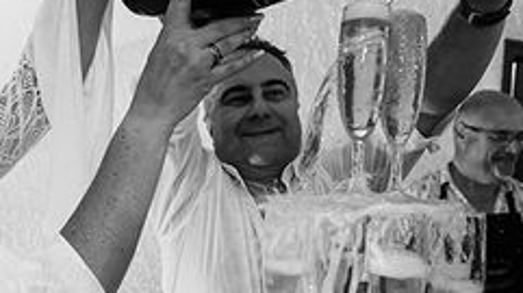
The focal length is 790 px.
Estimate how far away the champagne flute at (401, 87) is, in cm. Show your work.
Endpoints: (411, 9), (394, 190)
Physical size ≈ 21.0 cm
Size in pixels = √((411 - 394)² + (190 - 9)²) = 182 px
Depth = focal length × physical size / size in pixels = 790 × 21.0 / 182 = 91.2 cm
